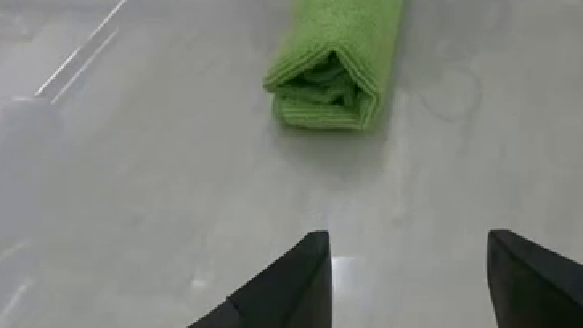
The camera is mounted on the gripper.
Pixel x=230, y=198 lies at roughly 22.2 centimetres from the camera.
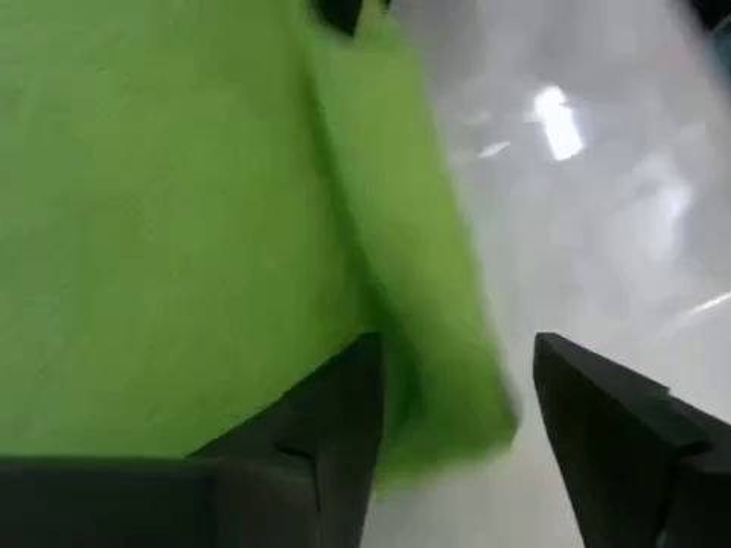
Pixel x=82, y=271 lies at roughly 11.4 centimetres from the camera.
